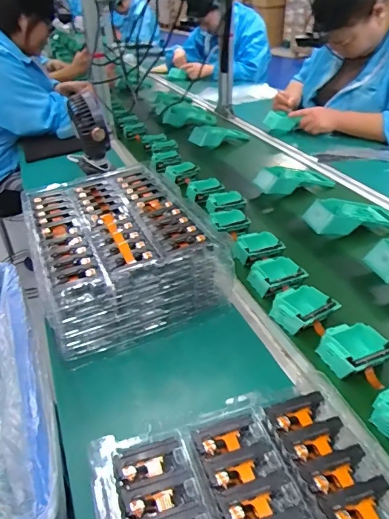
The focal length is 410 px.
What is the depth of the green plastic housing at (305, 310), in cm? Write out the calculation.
Opposite edges: (274, 321), (326, 294)
Real size ≈ 8.9 cm
Size in the image = √((326 - 274)² + (321 - 294)²) = 59 px
Depth = focal length · real size / size in the image = 410 · 8.9 / 59 = 61.8 cm
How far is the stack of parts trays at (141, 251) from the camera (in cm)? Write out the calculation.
Opposite edges: (40, 295), (229, 246)
Real size ≈ 34.1 cm
Size in the image = √((229 - 40)² + (295 - 246)²) = 195 px
Depth = focal length · real size / size in the image = 410 · 34.1 / 195 = 71.7 cm
